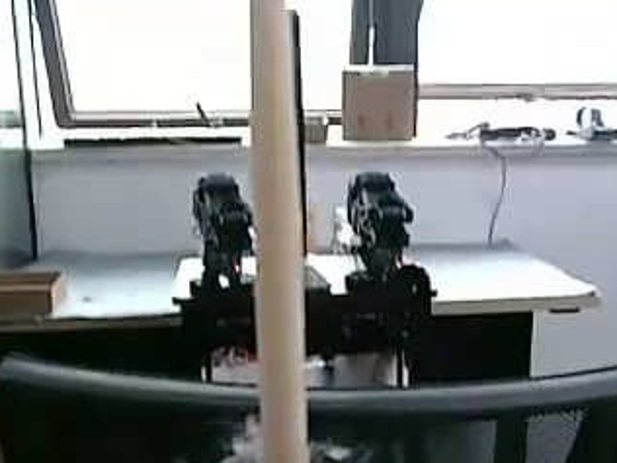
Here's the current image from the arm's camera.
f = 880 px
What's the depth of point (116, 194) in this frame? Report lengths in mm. Point (116, 194) sits about 2268 mm away.
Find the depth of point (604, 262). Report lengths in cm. Roughly 235.6 cm.
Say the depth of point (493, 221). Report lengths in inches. It's roughly 91.5 in from the lens.
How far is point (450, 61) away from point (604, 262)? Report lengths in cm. Close to 67.6 cm.
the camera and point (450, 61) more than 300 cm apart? No
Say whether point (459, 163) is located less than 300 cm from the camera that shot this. Yes
